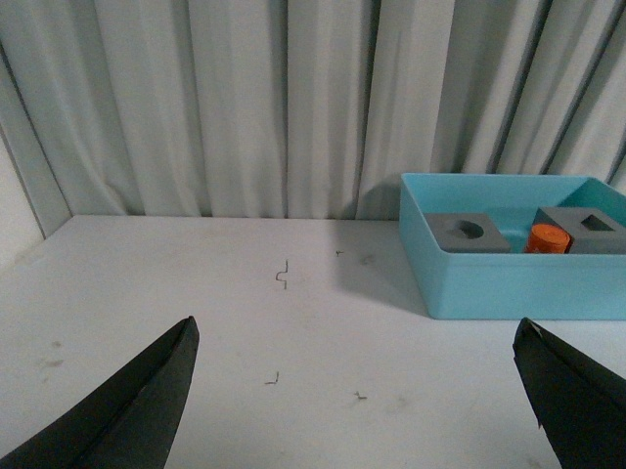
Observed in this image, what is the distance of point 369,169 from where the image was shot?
630mm

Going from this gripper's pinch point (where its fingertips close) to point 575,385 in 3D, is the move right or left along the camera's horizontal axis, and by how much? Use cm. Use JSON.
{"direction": "right", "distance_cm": 4.5}

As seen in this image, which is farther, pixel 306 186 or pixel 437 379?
pixel 306 186

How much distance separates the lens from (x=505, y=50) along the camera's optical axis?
536 millimetres

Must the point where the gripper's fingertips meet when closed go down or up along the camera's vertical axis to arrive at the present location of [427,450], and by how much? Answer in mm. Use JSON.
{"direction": "down", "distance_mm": 164}

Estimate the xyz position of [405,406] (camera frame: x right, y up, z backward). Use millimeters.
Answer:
(90, -162, -378)

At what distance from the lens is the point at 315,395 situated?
38.9 cm

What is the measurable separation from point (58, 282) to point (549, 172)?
77.6 centimetres

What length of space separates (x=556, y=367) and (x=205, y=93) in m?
0.573

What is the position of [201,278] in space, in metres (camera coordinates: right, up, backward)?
(-0.156, -0.054, -0.546)

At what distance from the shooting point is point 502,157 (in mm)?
637

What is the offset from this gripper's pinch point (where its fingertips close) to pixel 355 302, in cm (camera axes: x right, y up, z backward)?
(4.7, -6.0, -40.9)

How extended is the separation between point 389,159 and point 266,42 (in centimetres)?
25.0

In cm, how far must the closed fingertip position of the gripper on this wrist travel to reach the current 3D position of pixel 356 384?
32.6

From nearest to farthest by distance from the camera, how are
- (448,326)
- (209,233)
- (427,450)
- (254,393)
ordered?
(427,450), (254,393), (448,326), (209,233)

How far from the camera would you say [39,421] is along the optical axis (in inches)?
14.15

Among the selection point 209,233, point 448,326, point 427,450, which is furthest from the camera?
point 209,233

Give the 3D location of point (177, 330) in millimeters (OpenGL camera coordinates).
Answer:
(-32, -21, -91)

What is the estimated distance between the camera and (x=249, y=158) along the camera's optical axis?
0.624 metres

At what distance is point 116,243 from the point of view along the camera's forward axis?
616mm

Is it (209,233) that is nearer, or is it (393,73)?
(393,73)

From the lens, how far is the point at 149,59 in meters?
0.536

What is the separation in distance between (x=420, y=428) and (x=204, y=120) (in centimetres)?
49.4

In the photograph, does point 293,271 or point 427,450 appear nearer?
point 427,450

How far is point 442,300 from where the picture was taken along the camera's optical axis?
1.516 ft

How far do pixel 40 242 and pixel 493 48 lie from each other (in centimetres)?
74.9
